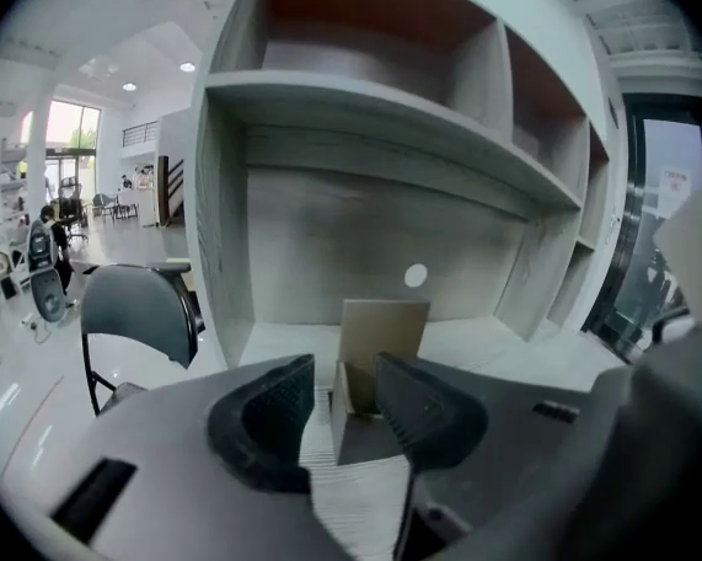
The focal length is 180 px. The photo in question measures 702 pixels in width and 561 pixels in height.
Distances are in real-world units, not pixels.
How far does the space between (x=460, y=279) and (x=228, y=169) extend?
40.2cm

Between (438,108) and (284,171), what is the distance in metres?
0.189

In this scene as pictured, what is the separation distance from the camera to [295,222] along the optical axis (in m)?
0.235

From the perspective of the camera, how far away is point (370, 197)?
239mm

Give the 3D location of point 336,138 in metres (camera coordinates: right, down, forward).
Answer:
(-0.018, -0.177, 0.194)

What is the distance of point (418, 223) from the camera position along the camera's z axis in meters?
0.267

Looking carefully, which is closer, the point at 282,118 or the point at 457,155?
the point at 282,118

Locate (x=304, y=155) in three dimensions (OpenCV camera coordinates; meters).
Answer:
(-0.058, -0.156, 0.199)

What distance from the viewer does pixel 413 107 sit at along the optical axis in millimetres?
128

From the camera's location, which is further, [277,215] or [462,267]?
[462,267]

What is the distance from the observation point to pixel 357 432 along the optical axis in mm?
119

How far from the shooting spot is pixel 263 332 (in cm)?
27.5

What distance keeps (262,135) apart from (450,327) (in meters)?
0.456

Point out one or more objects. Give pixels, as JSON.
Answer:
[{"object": "small brown open-topped box", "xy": [375, 334]}]

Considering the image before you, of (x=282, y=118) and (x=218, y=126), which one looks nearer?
(x=218, y=126)

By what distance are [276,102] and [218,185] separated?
99mm

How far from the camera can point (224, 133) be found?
12.5 cm

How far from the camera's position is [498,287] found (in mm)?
367
